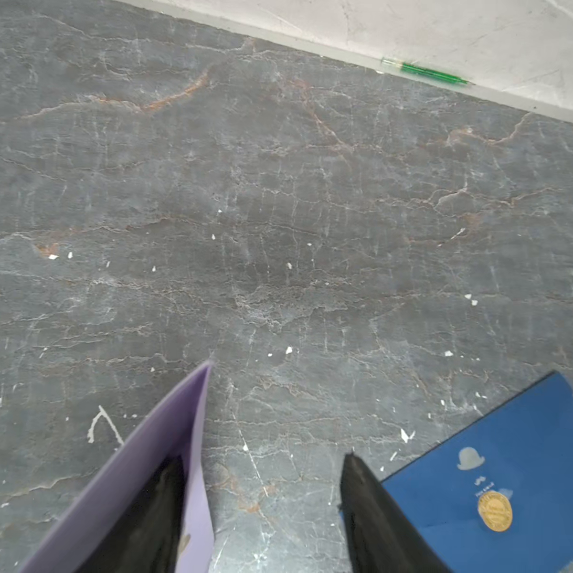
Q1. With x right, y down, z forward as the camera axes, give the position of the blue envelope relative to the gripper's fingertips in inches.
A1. (8.4, 2.9, 6.4)

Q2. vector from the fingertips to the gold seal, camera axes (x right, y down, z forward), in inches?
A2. (6.9, 4.3, 6.0)

